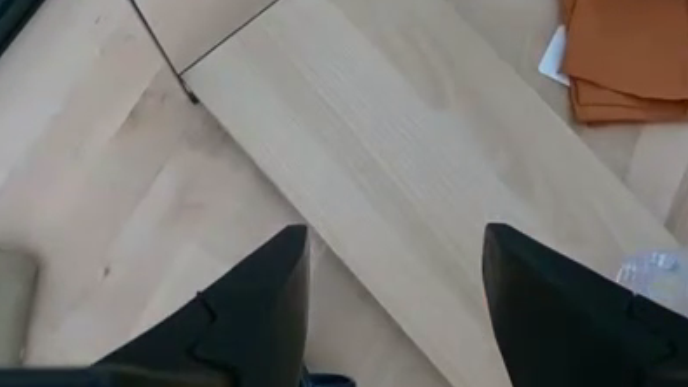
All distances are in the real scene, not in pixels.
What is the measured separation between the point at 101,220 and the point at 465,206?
0.891 ft

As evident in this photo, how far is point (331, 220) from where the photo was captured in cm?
39.8

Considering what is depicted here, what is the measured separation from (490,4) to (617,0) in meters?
0.111

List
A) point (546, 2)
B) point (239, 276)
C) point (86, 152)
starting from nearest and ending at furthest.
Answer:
point (239, 276), point (86, 152), point (546, 2)

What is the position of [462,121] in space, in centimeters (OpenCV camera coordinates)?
(8.8, -5.4, 41.7)

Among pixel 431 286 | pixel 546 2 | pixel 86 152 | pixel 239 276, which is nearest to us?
pixel 239 276

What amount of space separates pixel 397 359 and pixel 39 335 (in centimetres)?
26.1

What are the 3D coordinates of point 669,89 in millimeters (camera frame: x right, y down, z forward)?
(276, -88, 468)

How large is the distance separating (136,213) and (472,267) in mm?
253

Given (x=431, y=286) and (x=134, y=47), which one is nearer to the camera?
(x=431, y=286)

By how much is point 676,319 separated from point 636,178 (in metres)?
0.451

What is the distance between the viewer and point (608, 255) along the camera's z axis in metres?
0.411

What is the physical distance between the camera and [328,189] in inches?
15.80

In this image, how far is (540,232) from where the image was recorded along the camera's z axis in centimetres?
41.0

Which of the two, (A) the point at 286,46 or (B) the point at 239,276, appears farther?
(A) the point at 286,46

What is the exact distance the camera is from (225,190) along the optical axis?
1.441 ft

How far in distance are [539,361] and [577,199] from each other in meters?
0.362

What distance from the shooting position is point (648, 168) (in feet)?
1.549

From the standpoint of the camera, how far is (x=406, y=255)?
0.399 metres

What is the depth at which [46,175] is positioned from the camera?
1.411 feet

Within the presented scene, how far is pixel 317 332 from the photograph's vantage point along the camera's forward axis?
1.407 feet

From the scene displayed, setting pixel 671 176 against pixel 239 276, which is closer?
pixel 239 276

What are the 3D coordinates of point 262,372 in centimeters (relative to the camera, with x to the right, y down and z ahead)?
(-1.0, 2.2, 7.1)
